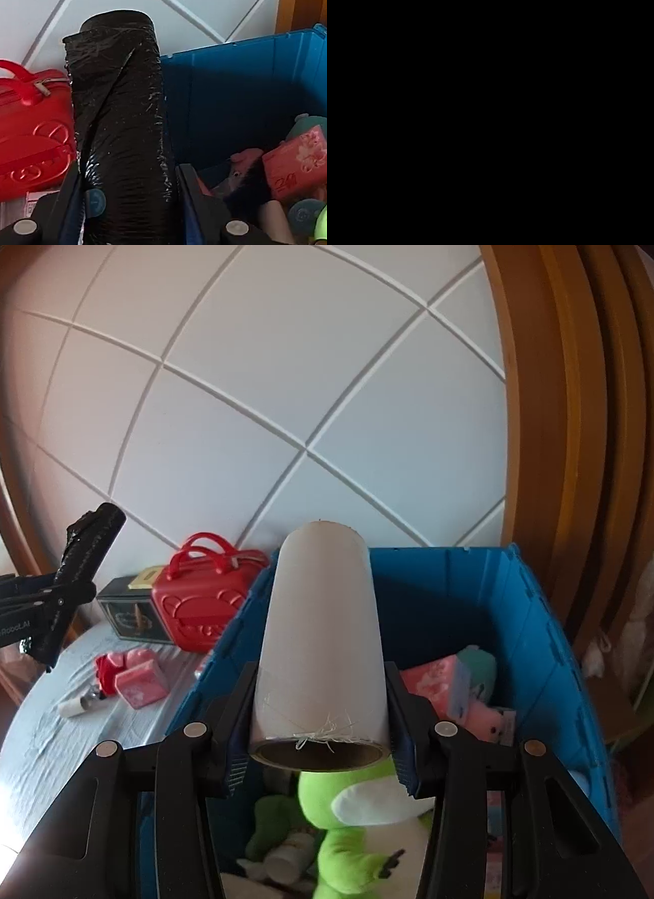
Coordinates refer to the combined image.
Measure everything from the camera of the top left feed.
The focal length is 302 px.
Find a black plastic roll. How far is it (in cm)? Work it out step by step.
Position in the image: (129, 184)
Opposite edges: (83, 201), (179, 192)
Apparent span = sqrt((179 - 83)^2 + (201 - 192)^2) = 96 px
Physical span: about 3.3 cm
Depth = focal length * physical span / apparent span = 302 * 3.3 / 96 = 10.4 cm
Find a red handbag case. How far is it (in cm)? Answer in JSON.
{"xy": [7, 135], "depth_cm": 50.9}
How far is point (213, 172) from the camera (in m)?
0.619
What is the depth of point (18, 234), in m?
0.072
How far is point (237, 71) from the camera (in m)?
0.509
